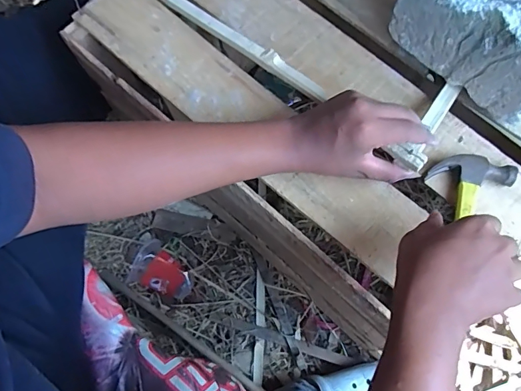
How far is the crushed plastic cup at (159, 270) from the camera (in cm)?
77.0
